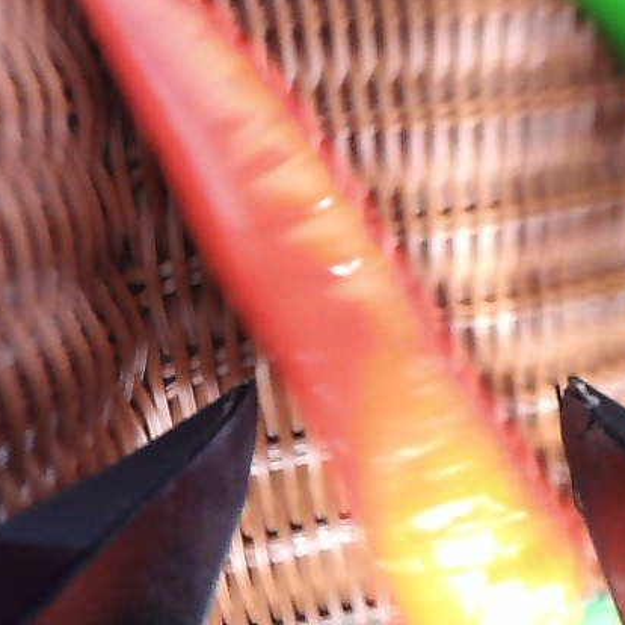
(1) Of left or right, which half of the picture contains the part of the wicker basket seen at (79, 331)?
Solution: Left.
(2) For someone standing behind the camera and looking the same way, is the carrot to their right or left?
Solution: Right.
